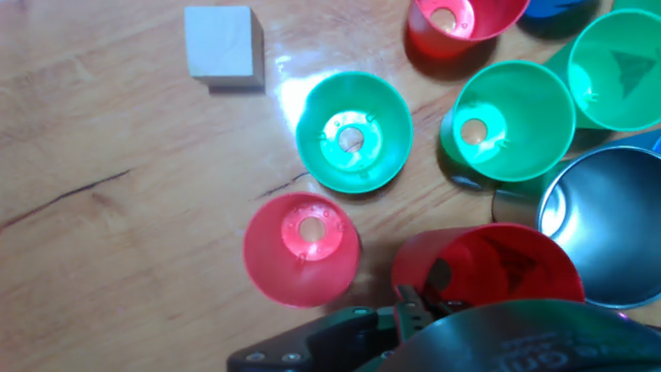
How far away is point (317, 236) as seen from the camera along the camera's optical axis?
39.5cm

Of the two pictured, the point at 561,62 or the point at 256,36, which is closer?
the point at 561,62

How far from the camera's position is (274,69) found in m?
0.388

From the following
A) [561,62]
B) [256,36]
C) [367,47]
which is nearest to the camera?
[561,62]

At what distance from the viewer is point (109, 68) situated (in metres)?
0.388

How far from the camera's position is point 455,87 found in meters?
0.388

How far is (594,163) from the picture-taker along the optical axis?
12.06 inches

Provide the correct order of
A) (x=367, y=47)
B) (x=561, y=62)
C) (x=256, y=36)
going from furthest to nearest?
(x=367, y=47) → (x=256, y=36) → (x=561, y=62)

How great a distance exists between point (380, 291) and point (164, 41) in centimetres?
27.5

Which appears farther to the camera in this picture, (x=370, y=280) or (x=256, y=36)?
(x=370, y=280)

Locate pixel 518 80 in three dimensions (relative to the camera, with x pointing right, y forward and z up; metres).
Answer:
(0.124, 0.321, 0.074)

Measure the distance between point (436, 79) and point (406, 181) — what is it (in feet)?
0.289

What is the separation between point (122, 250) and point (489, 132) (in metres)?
0.324

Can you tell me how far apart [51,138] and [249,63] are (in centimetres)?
19.1

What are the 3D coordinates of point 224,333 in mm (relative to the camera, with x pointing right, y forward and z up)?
(-96, 400, -124)

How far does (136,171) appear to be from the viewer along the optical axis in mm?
394

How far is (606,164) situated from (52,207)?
42.5 centimetres

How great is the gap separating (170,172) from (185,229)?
0.165 feet

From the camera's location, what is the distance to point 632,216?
0.321 meters

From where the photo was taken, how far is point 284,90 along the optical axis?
38.9cm

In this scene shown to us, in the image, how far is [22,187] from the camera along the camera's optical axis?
0.395 meters

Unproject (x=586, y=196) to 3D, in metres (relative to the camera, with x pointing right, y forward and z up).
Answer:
(0.194, 0.365, -0.007)

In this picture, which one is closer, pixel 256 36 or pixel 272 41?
pixel 256 36
